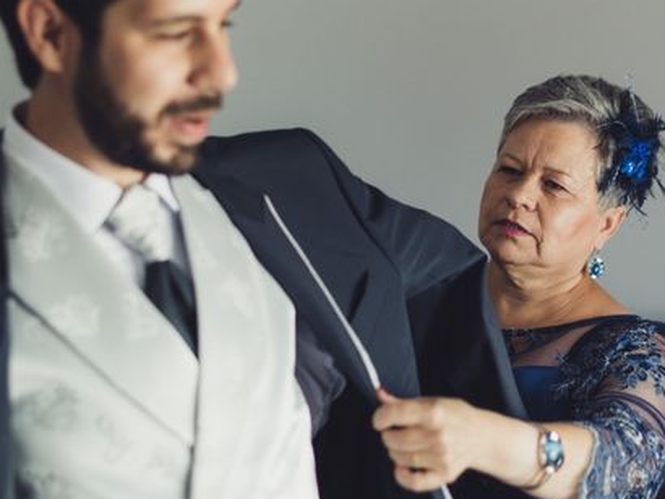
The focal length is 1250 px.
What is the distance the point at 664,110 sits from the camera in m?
2.23

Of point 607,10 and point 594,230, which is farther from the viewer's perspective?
point 607,10

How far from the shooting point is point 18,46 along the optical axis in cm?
118

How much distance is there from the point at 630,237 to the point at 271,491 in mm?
1251

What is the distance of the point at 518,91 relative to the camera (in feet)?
7.20

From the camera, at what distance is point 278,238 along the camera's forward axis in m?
1.30

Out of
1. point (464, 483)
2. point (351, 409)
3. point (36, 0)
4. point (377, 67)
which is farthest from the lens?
point (377, 67)

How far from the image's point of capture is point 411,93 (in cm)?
216

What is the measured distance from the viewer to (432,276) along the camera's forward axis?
143cm

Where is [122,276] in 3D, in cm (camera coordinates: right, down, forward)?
(-19, 2, 114)

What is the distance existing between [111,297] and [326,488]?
1.33ft

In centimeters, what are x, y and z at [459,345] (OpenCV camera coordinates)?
(15, 11, 145)

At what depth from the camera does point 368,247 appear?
1.34 m

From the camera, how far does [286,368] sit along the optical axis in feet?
3.99

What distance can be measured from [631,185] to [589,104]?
0.44ft

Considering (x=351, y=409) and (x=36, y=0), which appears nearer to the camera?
(x=36, y=0)

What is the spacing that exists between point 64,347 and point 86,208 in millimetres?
139

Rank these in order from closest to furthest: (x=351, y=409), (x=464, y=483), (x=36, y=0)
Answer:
1. (x=36, y=0)
2. (x=351, y=409)
3. (x=464, y=483)

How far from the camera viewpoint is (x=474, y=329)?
4.74 feet

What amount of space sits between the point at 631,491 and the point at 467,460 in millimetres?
367

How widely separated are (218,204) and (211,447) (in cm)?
27

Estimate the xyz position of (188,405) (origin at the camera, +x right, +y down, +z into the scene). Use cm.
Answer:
(-13, 14, 113)

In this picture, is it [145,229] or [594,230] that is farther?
[594,230]
